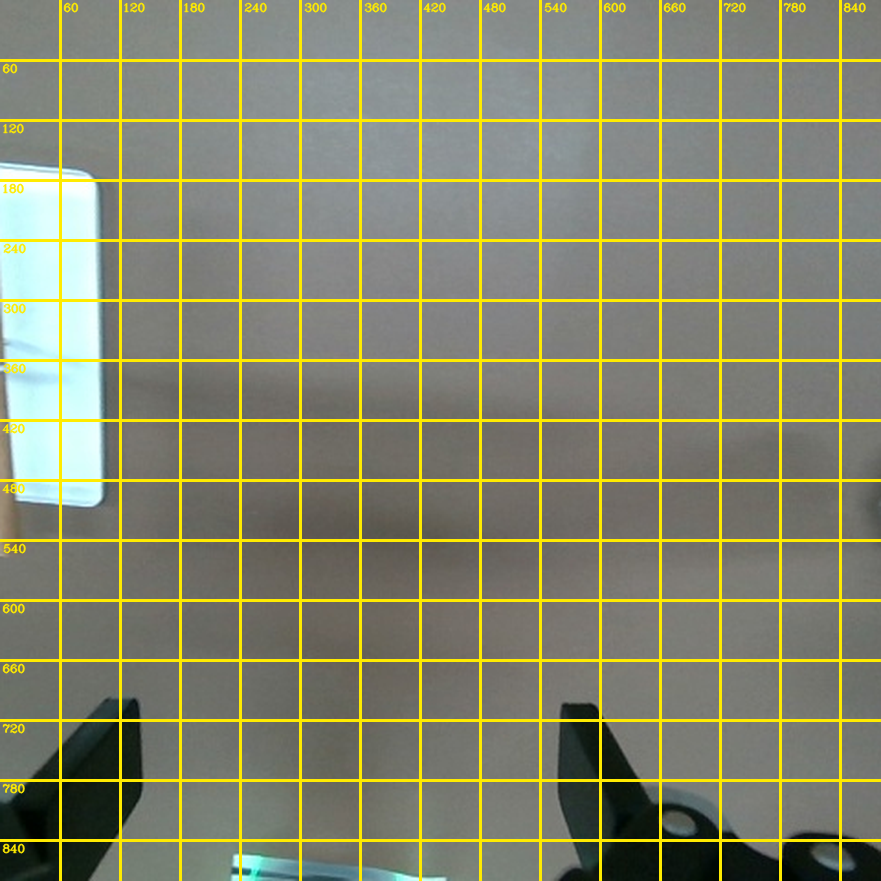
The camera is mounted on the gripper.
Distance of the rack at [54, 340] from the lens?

49.8 centimeters

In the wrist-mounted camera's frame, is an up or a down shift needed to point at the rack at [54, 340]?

Up

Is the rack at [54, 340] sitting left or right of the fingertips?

Left

